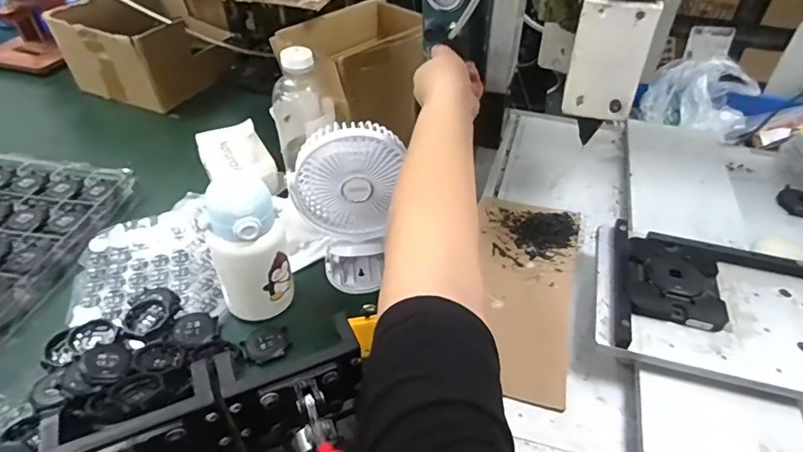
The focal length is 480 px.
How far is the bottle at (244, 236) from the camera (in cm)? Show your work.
Opposite edges: (227, 172), (269, 319)
True size: about 17.9 cm
Size in pixels = sqrt((269 - 227)^2 + (319 - 172)^2) = 153 px
Depth = focal length * true size / size in pixels = 480 * 17.9 / 153 = 56.2 cm
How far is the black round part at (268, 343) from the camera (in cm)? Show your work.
Opposite edges: (242, 352), (288, 337)
True size: about 5.7 cm
Size in pixels = sqrt((288 - 242)^2 + (352 - 337)^2) = 48 px
Depth = focal length * true size / size in pixels = 480 * 5.7 / 48 = 57.0 cm
